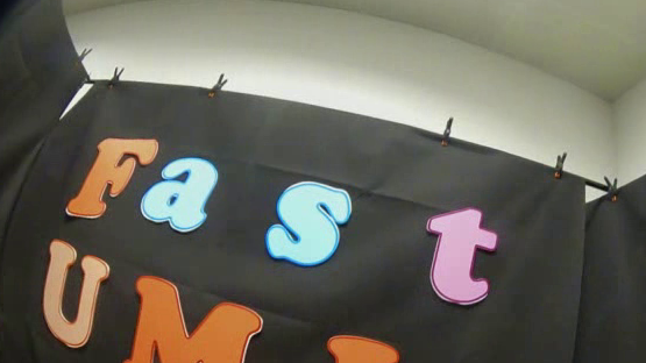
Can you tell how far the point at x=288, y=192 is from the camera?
Looks like 871 mm.

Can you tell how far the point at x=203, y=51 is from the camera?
Looks like 2002 mm.

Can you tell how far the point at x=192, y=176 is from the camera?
Looks like 924 mm.

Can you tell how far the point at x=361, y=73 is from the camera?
Looks like 1899 mm.

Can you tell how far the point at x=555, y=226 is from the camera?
Looks like 823 mm.

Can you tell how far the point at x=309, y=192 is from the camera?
Looks like 867 mm.

